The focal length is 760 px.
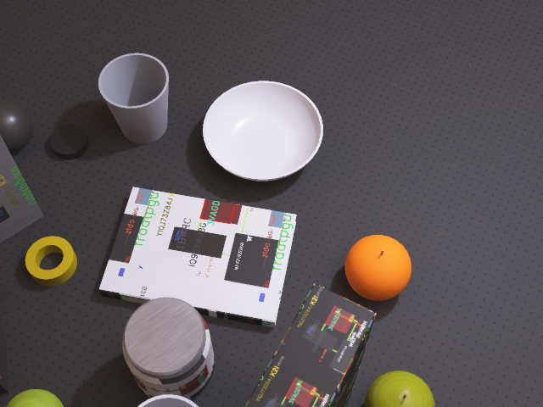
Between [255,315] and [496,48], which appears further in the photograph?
[496,48]

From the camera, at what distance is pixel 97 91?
102.3 centimetres

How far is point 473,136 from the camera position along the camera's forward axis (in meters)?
0.986

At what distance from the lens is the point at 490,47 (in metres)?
1.061

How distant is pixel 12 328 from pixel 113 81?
0.319 meters

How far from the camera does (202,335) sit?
75.2 cm

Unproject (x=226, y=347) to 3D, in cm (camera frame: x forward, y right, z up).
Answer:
(84.5, -4.9, -15.9)

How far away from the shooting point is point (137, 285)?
0.862 meters

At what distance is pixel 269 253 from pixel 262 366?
13.0cm

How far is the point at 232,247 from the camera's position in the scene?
0.886 metres

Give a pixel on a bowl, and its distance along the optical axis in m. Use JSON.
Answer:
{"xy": [263, 131], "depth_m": 0.986}

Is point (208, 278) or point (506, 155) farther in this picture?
point (506, 155)

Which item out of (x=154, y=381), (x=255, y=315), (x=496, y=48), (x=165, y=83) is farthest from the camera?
(x=496, y=48)

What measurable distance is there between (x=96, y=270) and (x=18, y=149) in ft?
0.632

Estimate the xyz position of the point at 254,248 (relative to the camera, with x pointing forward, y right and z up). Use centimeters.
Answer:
(88.6, -2.0, -5.2)

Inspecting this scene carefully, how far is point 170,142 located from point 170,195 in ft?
0.300

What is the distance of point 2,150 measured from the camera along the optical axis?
0.797m

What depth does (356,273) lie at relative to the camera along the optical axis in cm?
83.1
